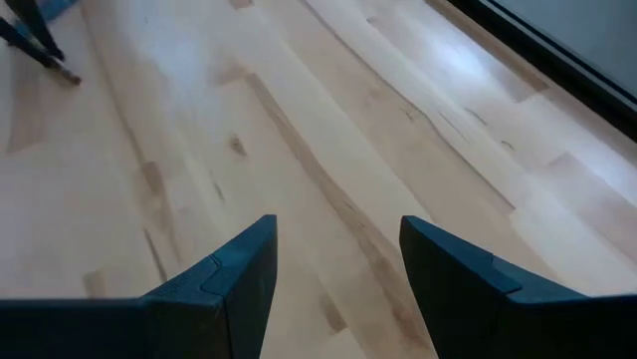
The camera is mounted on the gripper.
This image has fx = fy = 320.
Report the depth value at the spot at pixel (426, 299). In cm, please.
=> 8.9 cm
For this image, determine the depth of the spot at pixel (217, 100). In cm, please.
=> 28.0 cm
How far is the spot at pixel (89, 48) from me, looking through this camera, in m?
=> 0.314 m
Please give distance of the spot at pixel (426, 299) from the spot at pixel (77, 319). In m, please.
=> 0.080 m
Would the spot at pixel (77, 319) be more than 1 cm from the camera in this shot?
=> Yes
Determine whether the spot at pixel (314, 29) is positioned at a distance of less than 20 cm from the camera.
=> No
